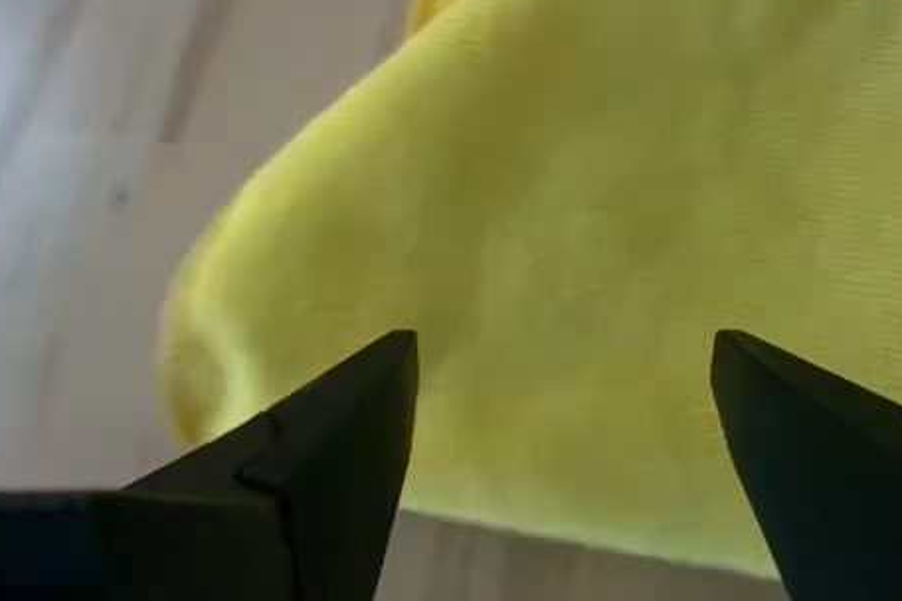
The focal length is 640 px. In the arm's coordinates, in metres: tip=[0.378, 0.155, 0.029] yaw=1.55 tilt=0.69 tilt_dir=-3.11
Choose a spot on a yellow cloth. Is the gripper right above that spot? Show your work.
Yellow cloth: at (734, 123)
Going straight down, the gripper lands at: (571, 386)
Gap right in the image ≈ 0.042 m
Gap up in the image ≈ 0.063 m
Image right, in the arm's axes = (cos(yaw), sin(yaw)) = (cos(1.55), sin(1.55)) = (0.021, 1.000)
Image up, in the arm's axes = (-sin(yaw), cos(yaw)) = (-1.000, 0.021)
Move = gap right · image right + gap up · image up = 0.042 · (0.021, 1.000) + 0.063 · (-1.000, 0.021) = (-0.062, 0.043) m
Goal = tip + move = (0.378, 0.155) + (-0.062, 0.043) = (0.316, 0.198) m
Distance to move = √((-0.062)² + 0.043²) = 0.075 m
Lined up (within 0.02 m)? 0.075 ≥ 0.02, so no
